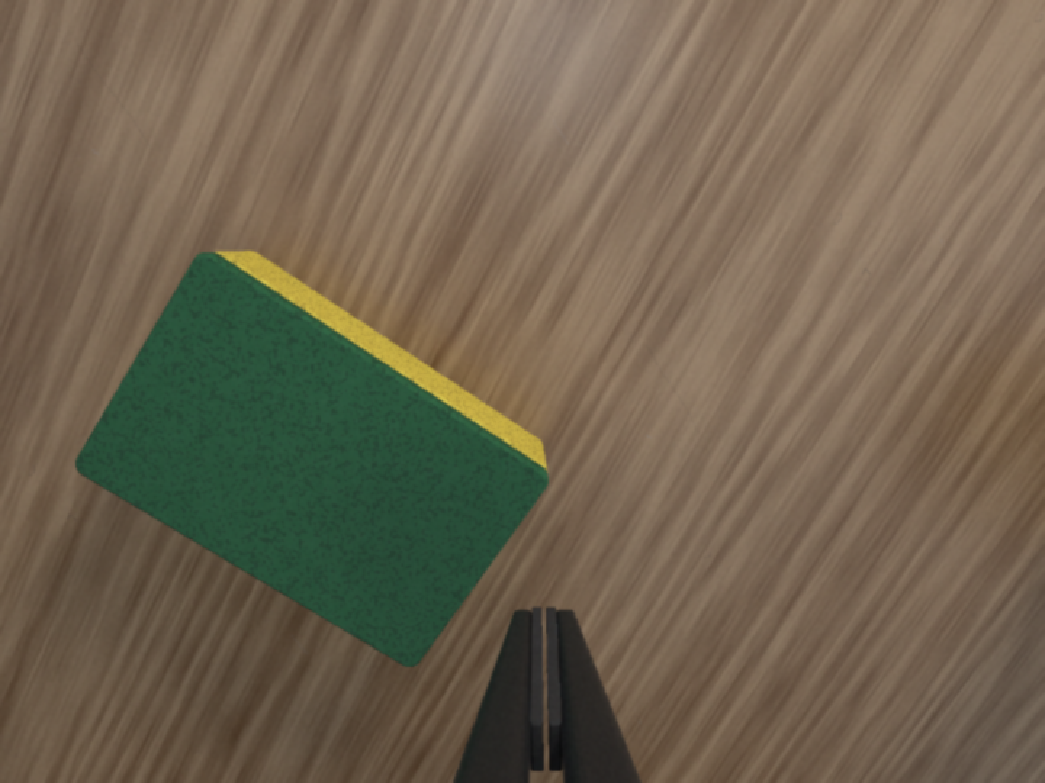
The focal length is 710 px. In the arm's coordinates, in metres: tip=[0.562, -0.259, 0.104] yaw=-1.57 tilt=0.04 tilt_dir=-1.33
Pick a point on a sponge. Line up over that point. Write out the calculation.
Sponge: pixel (314, 454)
Where the gripper would land: (530, 474)
Gap right in the picture ~ -0.058 m
Gap up in the picture ~ 0.019 m
Picture right, in the arm's axes = (cos(yaw), sin(yaw)) = (cos(-1.57), sin(-1.57)) = (0.001, -1.000)
Picture up, in the arm's axes = (-sin(yaw), cos(yaw)) = (1.000, 0.001)
Move = gap right * picture right + gap up * picture up = -0.058 * (0.001, -1.000) + 0.019 * (1.000, 0.001) = (0.019, 0.058) m
Goal = tip + move = (0.562, -0.259) + (0.019, 0.058) = (0.581, -0.201) m
Length of the move = sqrt(0.019**2 + 0.058**2) = 0.061 m
Lined up already (within 0.02 m)? 0.061 >= 0.02, so no
